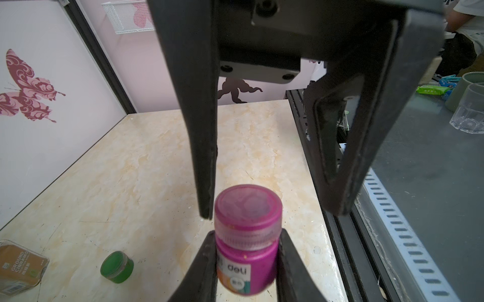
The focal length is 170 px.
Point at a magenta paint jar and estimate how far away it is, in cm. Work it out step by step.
Location: (247, 204)
Edge pixels: (215, 239), (278, 239)
Size in the image = 278 − 215 = 63 px
True size ≈ 2.9 cm
Depth = focal length × true size / size in the image = 170 × 2.9 / 63 = 7.8 cm
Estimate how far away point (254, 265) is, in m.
0.075
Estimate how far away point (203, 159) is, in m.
0.066
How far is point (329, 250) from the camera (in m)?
0.272
